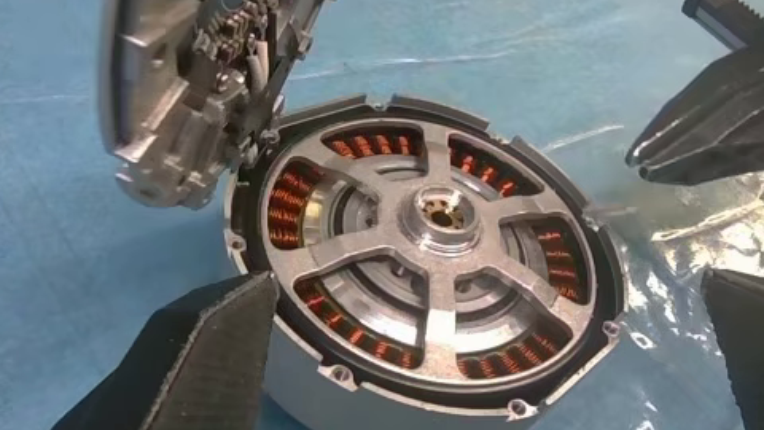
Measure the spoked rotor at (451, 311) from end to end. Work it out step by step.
True size ≈ 8.1 cm
Endpoints: (258, 167), (562, 394)
Apparent size = √((562 - 258)² + (394 - 167)²) = 379 px
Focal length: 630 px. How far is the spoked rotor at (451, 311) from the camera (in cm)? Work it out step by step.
Distance from the camera = focal length · true size / apparent size = 630 · 8.1 / 379 = 13.5 cm
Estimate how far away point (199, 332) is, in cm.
7.3
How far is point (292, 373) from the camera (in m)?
0.12
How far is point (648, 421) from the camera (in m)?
0.17
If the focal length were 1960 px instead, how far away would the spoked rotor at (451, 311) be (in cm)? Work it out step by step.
Distance from the camera = focal length · true size / apparent size = 1960 · 8.1 / 379 = 41.9 cm
